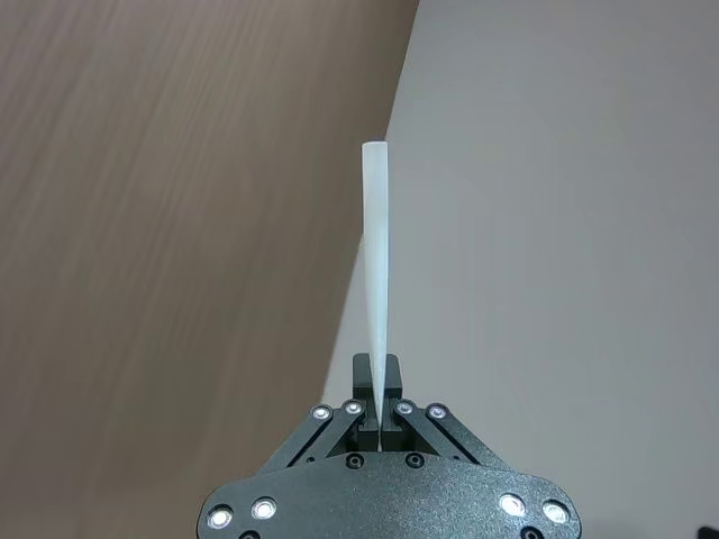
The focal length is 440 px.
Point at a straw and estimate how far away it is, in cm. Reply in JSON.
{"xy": [378, 259], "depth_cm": 15.8}
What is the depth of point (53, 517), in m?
0.33
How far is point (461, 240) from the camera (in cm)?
59.8
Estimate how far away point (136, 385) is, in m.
0.38
